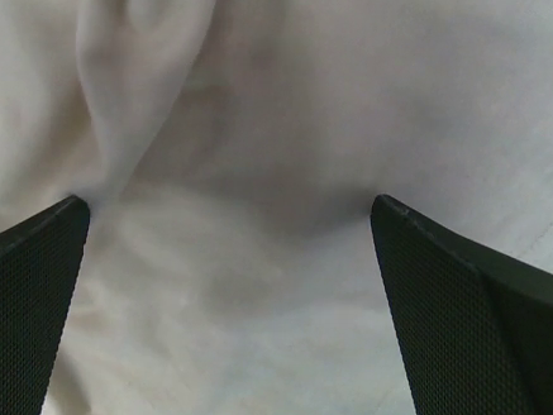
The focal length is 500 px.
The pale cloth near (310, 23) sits 0.06 m from the gripper's fingertips.
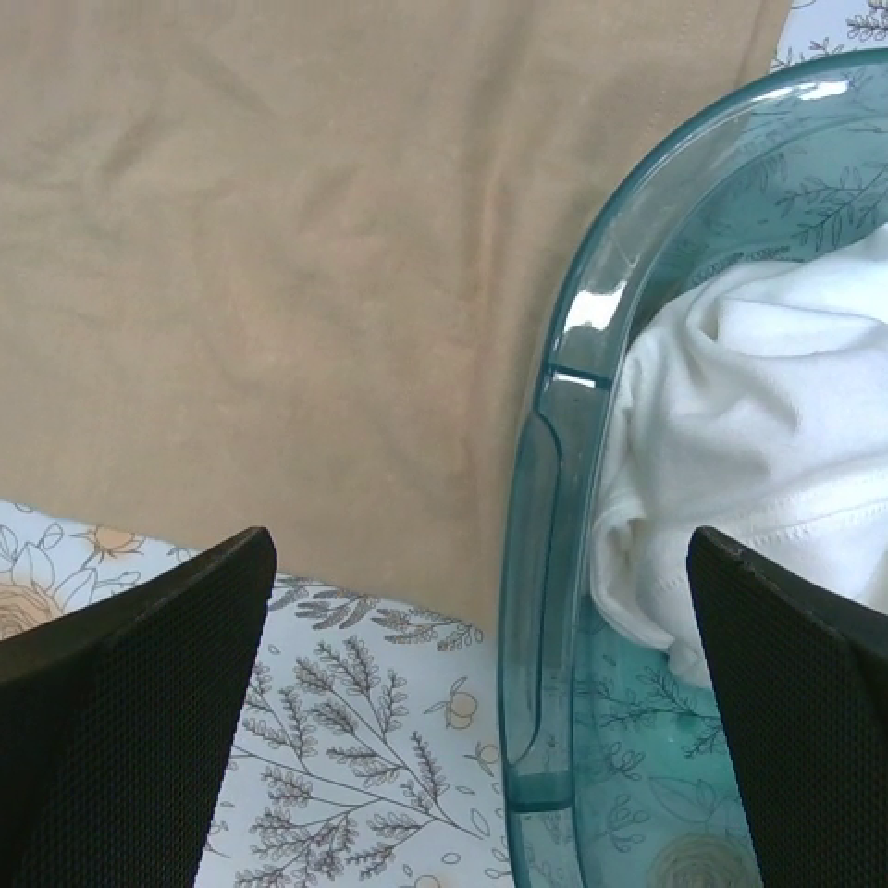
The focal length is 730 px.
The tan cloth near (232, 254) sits 0.15 m from the gripper's fingertips.
